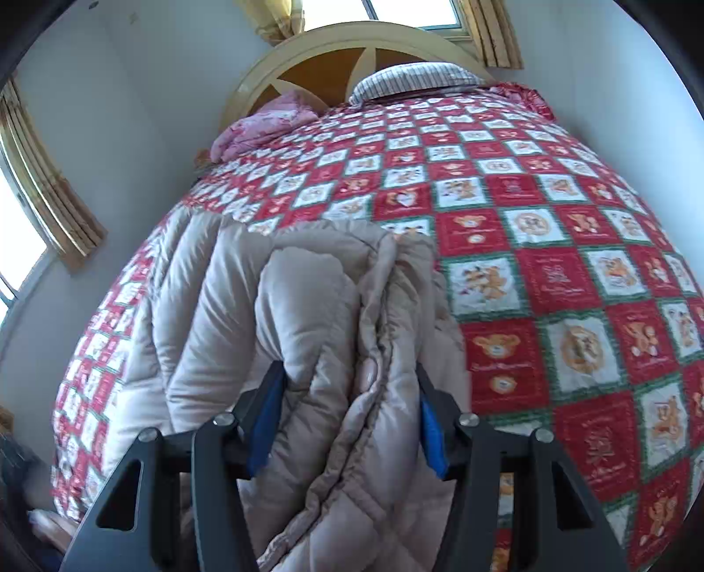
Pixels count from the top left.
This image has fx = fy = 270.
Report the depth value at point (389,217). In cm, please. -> 35 cm, roughly.
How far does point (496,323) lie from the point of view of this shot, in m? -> About 0.21 m.
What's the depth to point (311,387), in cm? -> Its depth is about 10 cm.
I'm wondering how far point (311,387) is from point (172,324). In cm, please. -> Around 9 cm, point to point.
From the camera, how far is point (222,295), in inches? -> Point (222,295) sits about 5 in away.
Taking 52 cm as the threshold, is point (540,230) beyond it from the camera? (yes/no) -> no
